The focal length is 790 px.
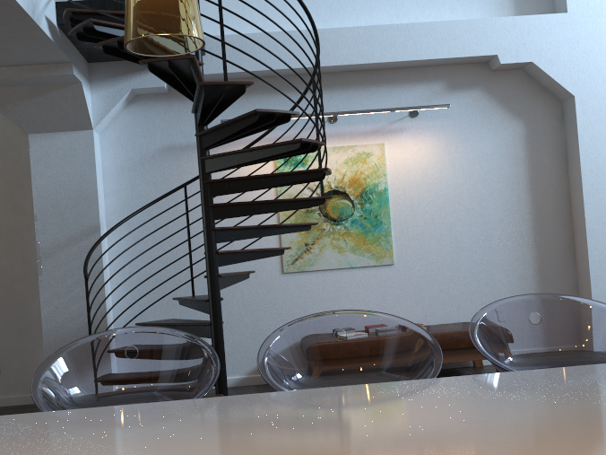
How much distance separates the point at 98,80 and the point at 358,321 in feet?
18.5

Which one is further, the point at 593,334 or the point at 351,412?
the point at 593,334

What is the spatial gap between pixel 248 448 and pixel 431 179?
22.0ft

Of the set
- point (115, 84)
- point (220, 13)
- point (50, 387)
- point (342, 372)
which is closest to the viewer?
point (50, 387)

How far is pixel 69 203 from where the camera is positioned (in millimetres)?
7377

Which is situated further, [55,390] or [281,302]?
[281,302]

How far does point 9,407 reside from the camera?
24.4 feet

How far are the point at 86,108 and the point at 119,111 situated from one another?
1.62ft

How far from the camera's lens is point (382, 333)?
246 cm

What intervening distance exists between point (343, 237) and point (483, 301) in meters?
1.53

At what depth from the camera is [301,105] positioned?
25.8 ft

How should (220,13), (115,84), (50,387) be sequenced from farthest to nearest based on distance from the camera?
(115,84)
(220,13)
(50,387)

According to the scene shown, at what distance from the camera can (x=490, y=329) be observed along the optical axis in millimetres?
2478

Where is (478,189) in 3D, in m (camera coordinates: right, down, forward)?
(1.74, -0.37, 7.93)

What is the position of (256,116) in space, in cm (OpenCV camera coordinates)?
(-32, -77, 552)

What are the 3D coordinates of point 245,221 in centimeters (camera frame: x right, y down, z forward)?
(-57, -6, 777)

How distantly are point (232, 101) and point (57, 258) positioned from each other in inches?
106

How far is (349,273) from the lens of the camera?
7814 mm

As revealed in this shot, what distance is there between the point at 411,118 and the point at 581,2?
195cm

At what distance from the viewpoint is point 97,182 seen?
741cm

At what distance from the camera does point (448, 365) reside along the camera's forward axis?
7825mm

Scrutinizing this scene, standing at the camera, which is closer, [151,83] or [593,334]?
[593,334]

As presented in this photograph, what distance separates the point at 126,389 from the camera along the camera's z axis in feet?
7.94
